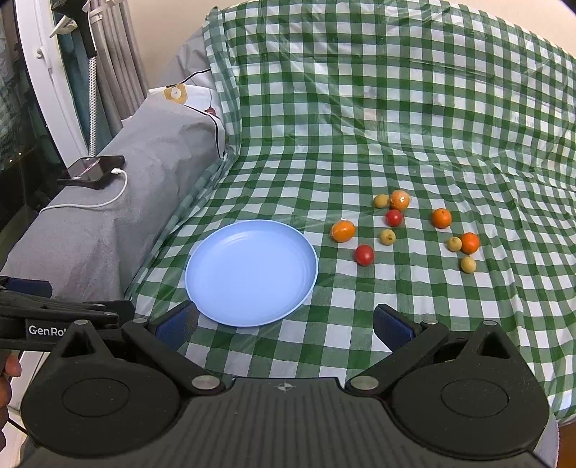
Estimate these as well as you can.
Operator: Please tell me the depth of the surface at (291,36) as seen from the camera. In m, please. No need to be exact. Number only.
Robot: 0.53
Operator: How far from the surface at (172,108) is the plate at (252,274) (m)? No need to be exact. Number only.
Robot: 0.42
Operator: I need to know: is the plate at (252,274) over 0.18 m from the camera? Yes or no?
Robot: yes
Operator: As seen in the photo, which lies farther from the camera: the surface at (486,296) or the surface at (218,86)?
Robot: surface at (218,86)
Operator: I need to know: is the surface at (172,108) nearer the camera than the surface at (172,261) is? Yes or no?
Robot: no
